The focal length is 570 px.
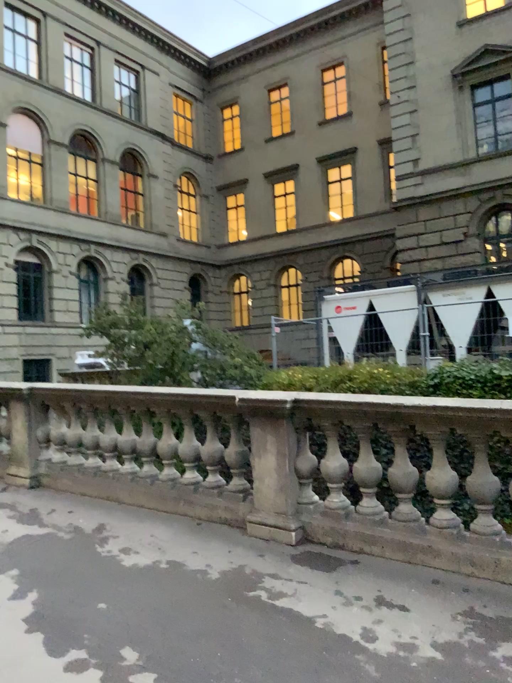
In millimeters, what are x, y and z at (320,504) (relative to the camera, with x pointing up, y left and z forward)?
(-1224, -469, 4090)

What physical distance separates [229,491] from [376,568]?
1510mm

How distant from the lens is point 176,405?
487 centimetres

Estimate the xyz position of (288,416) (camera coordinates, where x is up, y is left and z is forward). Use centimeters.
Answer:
(-61, -25, 421)

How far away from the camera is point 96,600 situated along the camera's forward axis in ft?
10.8

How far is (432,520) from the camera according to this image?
3.64 m

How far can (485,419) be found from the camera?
344cm

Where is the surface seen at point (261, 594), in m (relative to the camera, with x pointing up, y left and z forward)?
(-1.51, -0.04, 3.29)

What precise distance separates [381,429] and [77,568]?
87.5 inches

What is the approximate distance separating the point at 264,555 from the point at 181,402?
4.88 feet

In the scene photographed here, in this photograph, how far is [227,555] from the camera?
12.8ft

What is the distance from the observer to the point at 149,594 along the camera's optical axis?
3.34 m

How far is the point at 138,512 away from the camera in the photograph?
4926 mm

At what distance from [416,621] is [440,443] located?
3.58 feet

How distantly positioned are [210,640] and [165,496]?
7.16 feet

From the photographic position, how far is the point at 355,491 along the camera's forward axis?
400 cm

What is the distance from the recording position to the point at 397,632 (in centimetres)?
285
